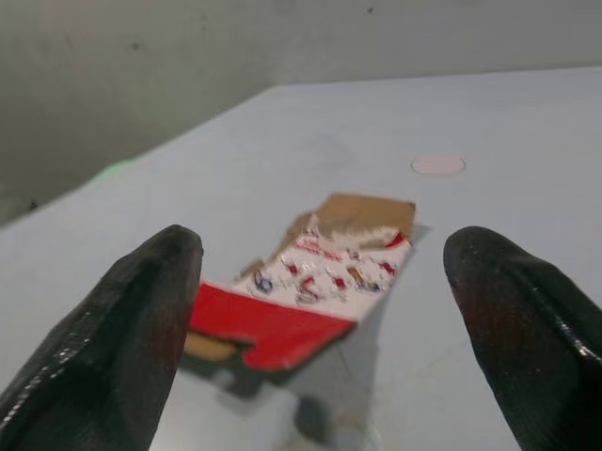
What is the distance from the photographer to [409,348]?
0.629 feet

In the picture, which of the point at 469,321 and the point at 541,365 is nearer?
the point at 541,365

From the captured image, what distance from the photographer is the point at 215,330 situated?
7.46 inches

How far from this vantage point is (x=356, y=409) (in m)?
0.167

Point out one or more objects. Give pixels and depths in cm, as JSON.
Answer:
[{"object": "carton", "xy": [309, 282], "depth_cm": 23.6}]

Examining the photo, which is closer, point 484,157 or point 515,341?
point 515,341

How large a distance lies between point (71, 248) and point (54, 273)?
0.037 meters

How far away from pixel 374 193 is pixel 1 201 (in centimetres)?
94.6

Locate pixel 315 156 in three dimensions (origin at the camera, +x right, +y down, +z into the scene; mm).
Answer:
(17, -72, 438)

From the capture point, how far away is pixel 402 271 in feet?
0.795

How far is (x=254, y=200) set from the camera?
0.358m

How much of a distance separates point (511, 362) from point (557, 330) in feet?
0.050

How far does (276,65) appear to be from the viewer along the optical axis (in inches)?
33.87

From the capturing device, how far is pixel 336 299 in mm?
221

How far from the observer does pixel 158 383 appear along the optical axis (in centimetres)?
7.4

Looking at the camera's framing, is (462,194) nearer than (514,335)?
No

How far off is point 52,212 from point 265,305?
307 mm

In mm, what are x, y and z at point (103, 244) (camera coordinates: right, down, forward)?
(-166, 22, 321)
